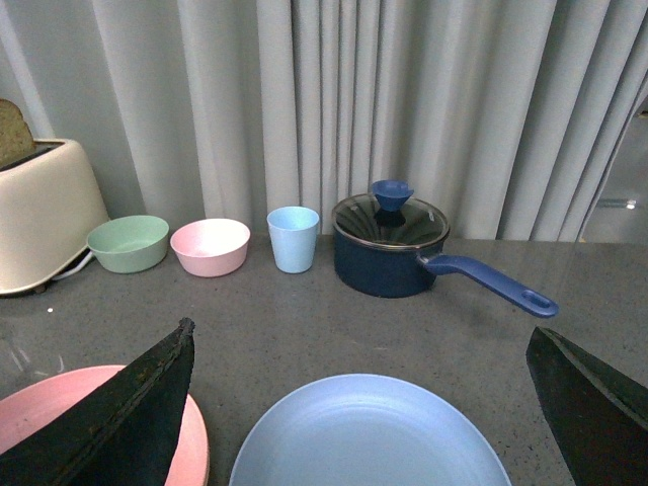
The pink plate at (32,407) — left of the gripper or not? True or false?
Answer: true
Along the viewing direction, how far away is the pink plate at (32,407) in cm? Round it.
Answer: 37 cm
How far do you have to raise or lower the gripper, in its own frame, to point straight at the pink plate at (32,407) in cm? Round it.
Answer: 24 cm down
